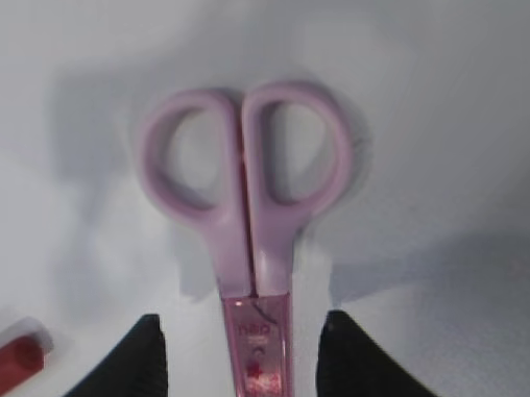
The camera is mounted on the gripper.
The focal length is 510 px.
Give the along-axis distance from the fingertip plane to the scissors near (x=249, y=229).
Something like 2 centimetres.
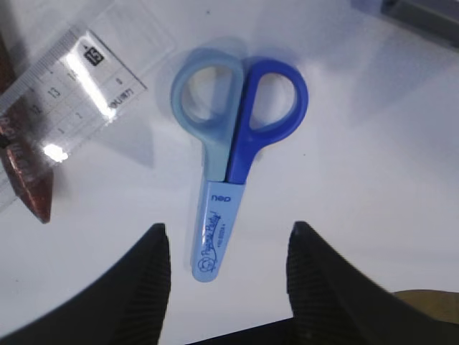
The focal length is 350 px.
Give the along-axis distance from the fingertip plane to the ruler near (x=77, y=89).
Something like 2 centimetres.
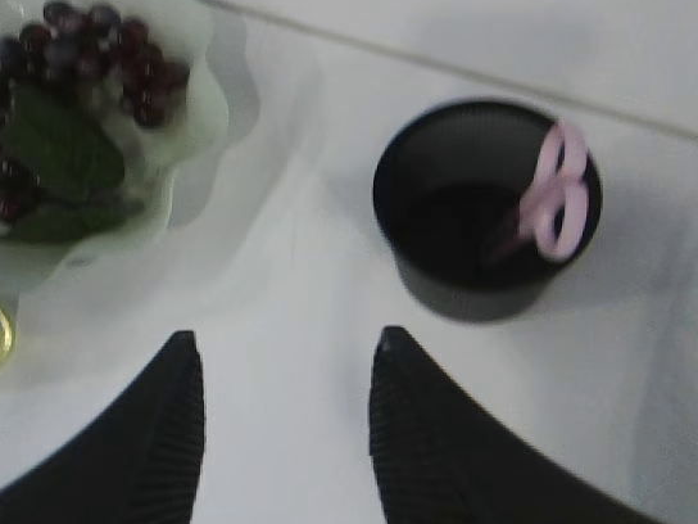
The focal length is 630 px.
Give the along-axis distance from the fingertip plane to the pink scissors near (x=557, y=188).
Something like 11 centimetres.
